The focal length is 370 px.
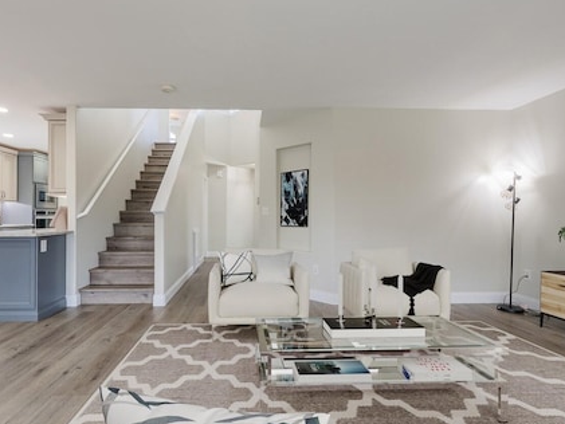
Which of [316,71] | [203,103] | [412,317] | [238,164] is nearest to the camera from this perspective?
[412,317]

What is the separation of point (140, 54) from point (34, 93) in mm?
1768

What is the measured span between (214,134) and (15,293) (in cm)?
589

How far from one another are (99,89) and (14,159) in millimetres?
4640

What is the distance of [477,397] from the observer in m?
2.24

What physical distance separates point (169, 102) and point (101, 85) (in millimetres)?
798

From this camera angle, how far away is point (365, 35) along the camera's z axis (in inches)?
112

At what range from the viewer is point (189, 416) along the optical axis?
68 cm

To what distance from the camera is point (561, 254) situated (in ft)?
13.4

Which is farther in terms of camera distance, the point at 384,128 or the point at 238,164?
the point at 238,164

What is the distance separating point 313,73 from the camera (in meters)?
3.56

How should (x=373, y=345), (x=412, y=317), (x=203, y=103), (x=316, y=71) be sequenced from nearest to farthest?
(x=373, y=345)
(x=412, y=317)
(x=316, y=71)
(x=203, y=103)

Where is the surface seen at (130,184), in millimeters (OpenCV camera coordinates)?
(-2677, -474, 6522)

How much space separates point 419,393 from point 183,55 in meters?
3.10

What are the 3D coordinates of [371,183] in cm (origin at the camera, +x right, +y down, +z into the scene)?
(114, -36, 482)

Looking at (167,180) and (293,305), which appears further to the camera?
(167,180)

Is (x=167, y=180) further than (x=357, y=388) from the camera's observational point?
Yes

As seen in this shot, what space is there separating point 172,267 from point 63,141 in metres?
2.09

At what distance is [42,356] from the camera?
2.85 metres

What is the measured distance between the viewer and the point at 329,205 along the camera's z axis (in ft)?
15.8

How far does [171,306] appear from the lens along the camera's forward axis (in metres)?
4.42

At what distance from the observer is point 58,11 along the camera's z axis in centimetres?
247

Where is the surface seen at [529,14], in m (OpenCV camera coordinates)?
(1.65, -1.32, 2.56)
